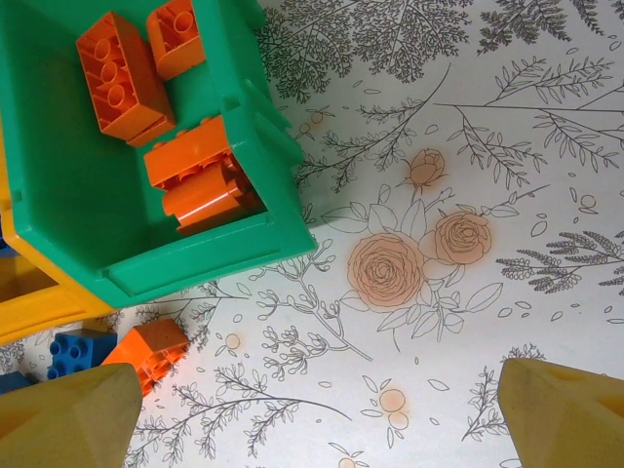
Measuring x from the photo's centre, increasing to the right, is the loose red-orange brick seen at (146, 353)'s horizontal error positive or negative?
Negative
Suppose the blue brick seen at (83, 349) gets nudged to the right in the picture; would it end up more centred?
Yes
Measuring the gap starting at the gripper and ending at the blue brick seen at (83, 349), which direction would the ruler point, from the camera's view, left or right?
Left
